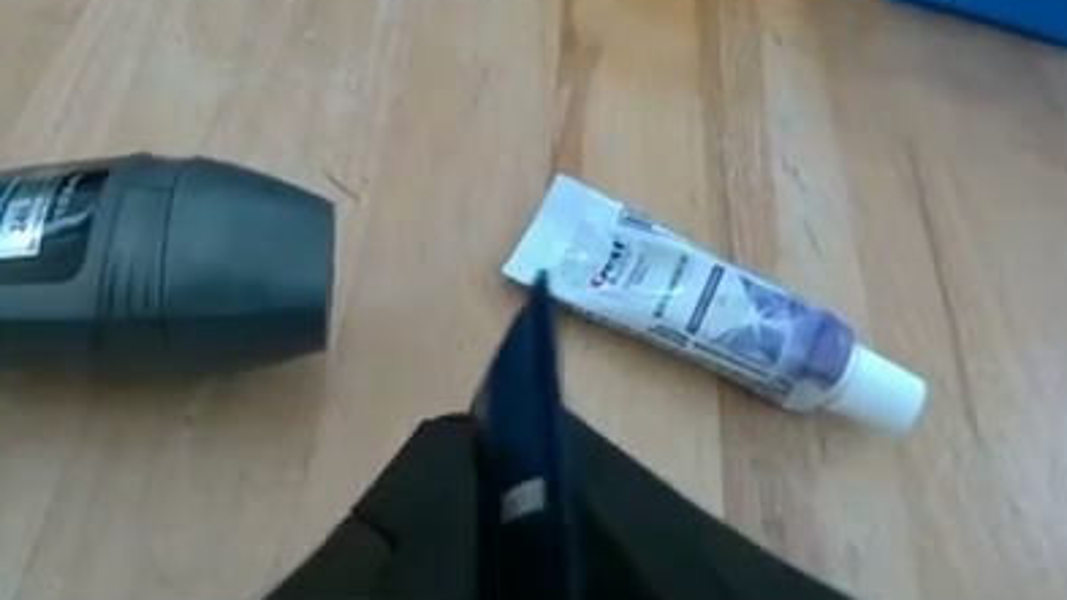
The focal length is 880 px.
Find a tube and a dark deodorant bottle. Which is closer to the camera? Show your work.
Tube: pixel (639, 278), depth ≈ 21.3 cm
Dark deodorant bottle: pixel (137, 261), depth ≈ 15.7 cm
Depths: 15.7 < 21.3
Answer: dark deodorant bottle
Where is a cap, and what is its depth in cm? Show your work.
Pixel: (881, 400)
Opposite edges: (846, 377), (919, 414)
Span in the image = √((919 - 846)² + (414 - 377)²) = 82 px
Physical span ≈ 1.9 cm
Depth = focal length × physical span / span in the image = 880 × 1.9 / 82 = 20.4 cm
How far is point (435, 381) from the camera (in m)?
0.20
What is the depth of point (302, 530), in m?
0.18
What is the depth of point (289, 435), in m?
0.19
